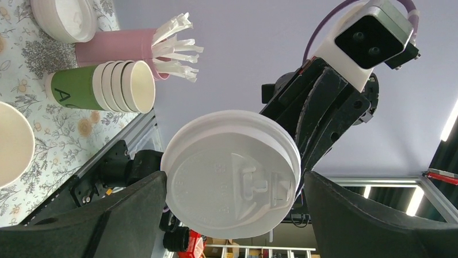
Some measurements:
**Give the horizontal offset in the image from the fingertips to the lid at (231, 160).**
0.3 centimetres left.

